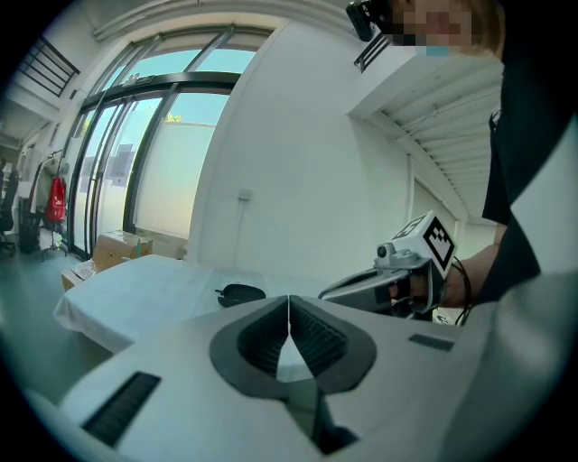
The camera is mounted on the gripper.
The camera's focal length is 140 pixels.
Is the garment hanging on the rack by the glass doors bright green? No, it's red.
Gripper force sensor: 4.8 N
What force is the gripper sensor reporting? 4.8 N
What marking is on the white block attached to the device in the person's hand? It has a black and white square pattern, like a fiducial marker.
Report the depth value at the spot at pixel 331,173. [mm] 1147
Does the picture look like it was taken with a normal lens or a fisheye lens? A fisheye lens, with dark, curved corners.
